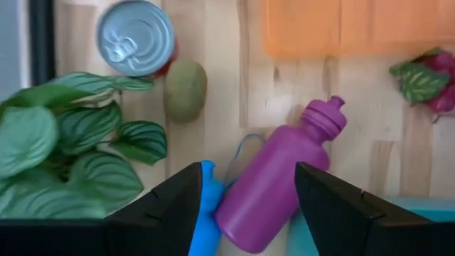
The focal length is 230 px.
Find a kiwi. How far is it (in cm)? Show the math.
Location: (184, 89)
Endpoints: (185, 58), (185, 122)
Size in the image = 122 - 58 = 64 px
Actual size ~ 7.1 cm
Distance = focal length * actual size / size in the image = 230 * 7.1 / 64 = 25.5 cm
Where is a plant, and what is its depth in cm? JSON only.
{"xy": [64, 153], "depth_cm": 18.4}
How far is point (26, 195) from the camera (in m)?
0.16
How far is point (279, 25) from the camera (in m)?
0.29
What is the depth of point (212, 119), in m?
0.29
